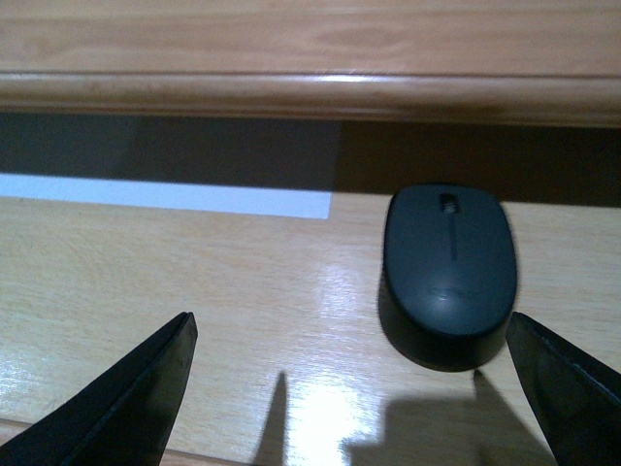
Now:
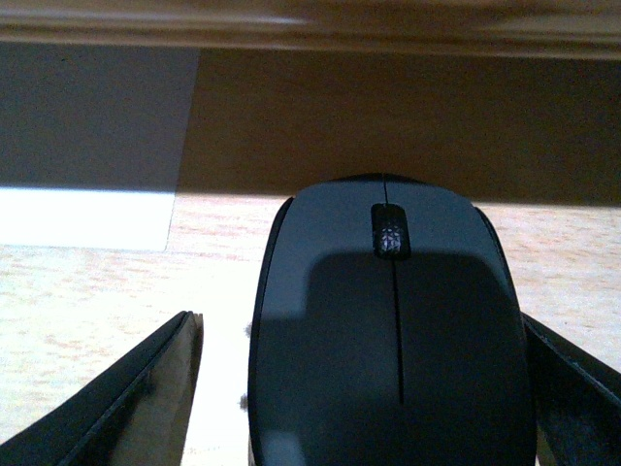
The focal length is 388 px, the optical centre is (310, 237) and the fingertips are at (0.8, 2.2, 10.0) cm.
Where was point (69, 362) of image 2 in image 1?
[281, 268]
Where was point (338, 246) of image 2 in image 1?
[423, 209]
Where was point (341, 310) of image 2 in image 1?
[426, 233]
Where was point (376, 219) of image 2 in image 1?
[442, 199]
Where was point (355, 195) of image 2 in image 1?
[431, 190]
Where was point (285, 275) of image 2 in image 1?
[398, 220]
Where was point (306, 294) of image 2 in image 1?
[409, 228]
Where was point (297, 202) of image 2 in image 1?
[401, 192]
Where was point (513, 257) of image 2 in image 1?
[520, 229]
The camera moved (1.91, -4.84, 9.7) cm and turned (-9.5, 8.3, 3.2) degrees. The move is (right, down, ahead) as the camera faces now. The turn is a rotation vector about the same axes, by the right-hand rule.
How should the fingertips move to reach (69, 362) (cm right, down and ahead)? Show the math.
Same point in image 1: (281, 268)
Lens distortion: small
With the camera's turn undone = (281, 268) rotated by (9.5, -8.3, -3.2) degrees = (223, 207)
Disparity in y = 207 - 362 = -155 px
Pixels from centre = 207 - 237 = -30 px
Depth = (focal length * move down - pixels from centre * move ahead) / disparity = (388 * (-4.84) - (-30) * 9.7) / (-155) = (-1877.92 - (-291)) / (-155) = -1586.92 / (-155) = 10.2 cm
Right of the camera = (x - centre x) * depth / focal length = (69 - 310) * 10.2 / 388 = -6.3 cm
Down from the camera = (y - centre y) * depth / focal length = (362 - 237) * 10.2 / 388 = 3.3 cm
Offset = (right, down, depth) - fingertips = (-6.3, 3.3, 10.2) - (0.8, 2.2, 10.0) = (-7.1, 1.1, 0.2) cm
If I closed now, would that point be between the fingertips? no
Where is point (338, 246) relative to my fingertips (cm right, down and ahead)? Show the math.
Same point in image 1: (423, 209)
Lens distortion: small
With the camera's turn undone = (423, 209) rotated by (9.5, -8.3, -3.2) degrees = (363, 140)
Disparity in y = 140 - 246 = -106 px
Pixels from centre = 140 - 237 = -97 px
Depth = (focal length * move down - pixels from centre * move ahead) / disparity = (388 * (-4.84) - (-97) * 9.7) / (-106) = (-1877.92 - (-940.9)) / (-106) = -937.02 / (-106) = 8.8 cm
Right of the camera = (x - centre x) * depth / focal length = (338 - 310) * 8.8 / 388 = 0.6 cm
Down from the camera = (y - centre y) * depth / focal length = (246 - 237) * 8.8 / 388 = 0.2 cm
Offset = (right, down, depth) - fingertips = (0.6, 0.2, 8.8) - (0.8, 2.2, 10.0) = (-0.2, -2.0, -1.2) cm
If I closed now, would that point be between the fingertips? no
